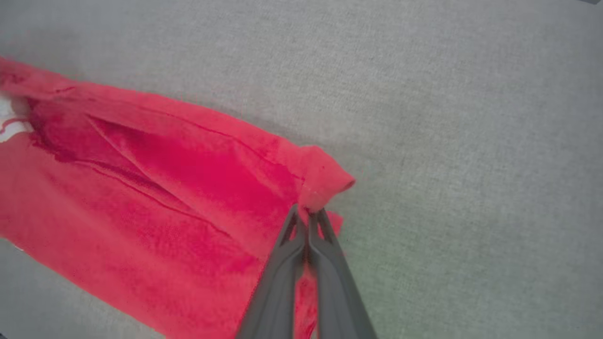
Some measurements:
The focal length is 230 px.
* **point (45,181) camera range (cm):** 18.2
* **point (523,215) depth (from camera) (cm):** 15.3
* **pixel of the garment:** (165,202)
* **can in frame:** No
